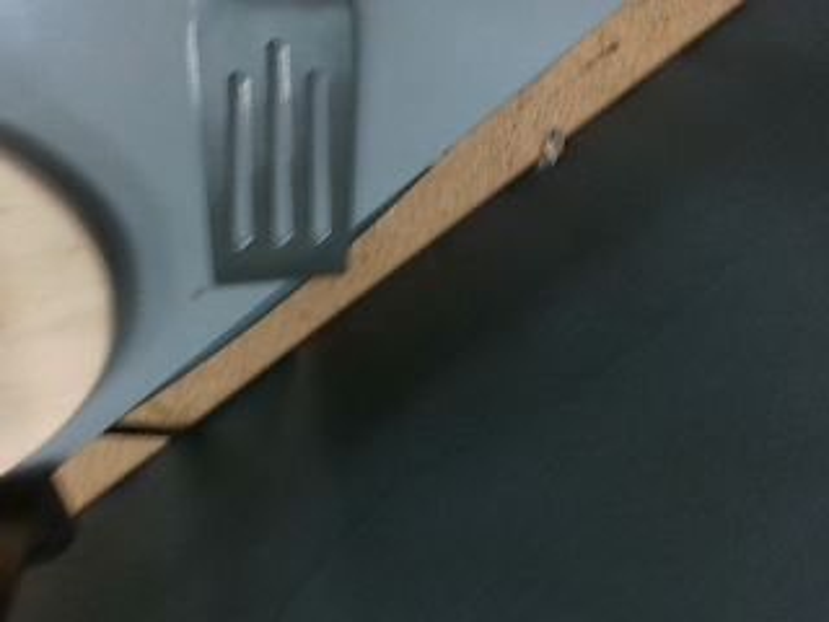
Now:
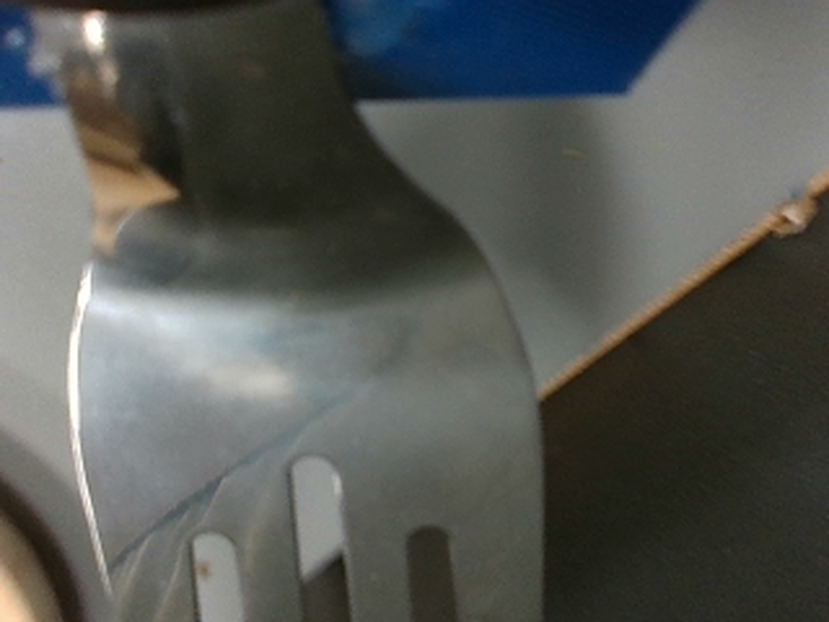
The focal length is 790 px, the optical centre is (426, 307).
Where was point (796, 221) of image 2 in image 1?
[551, 155]
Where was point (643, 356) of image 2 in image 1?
[443, 253]
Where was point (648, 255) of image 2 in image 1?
[463, 109]
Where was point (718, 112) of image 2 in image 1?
[498, 35]
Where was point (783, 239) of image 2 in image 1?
[542, 171]
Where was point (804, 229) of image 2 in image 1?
[554, 163]
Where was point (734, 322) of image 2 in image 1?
[506, 226]
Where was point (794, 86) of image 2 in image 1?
[533, 25]
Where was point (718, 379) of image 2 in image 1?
[495, 263]
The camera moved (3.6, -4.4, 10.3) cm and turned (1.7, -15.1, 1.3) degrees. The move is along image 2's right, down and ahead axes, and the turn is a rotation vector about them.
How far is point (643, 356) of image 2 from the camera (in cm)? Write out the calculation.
Match in image 1: (443, 253)
Lens distortion: small
With the camera's turn undone = (443, 253) rotated by (-1.7, 15.1, -1.3) degrees = (656, 272)
Disparity in y = 272 - 356 = -84 px
Pixels from centre = 272 - 307 = -35 px
Depth = (focal length * move down - pixels from centre * move ahead) / disparity = (790 * (-4.4) - (-35) * 10.3) / (-84) = (-3476 - (-360.5)) / (-84) = -3115.5 / (-84) = 37.1 cm
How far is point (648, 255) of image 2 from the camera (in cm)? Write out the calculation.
Match in image 1: (463, 109)
Lens distortion: small
With the camera's turn undone = (463, 109) rotated by (-1.7, 15.1, -1.3) degrees = (674, 122)
Disparity in y = 122 - 255 = -133 px
Pixels from centre = 122 - 307 = -185 px
Depth = (focal length * move down - pixels from centre * move ahead) / disparity = (790 * (-4.4) - (-185) * 10.3) / (-133) = (-3476 - (-1905.5)) / (-133) = -1570.5 / (-133) = 11.8 cm
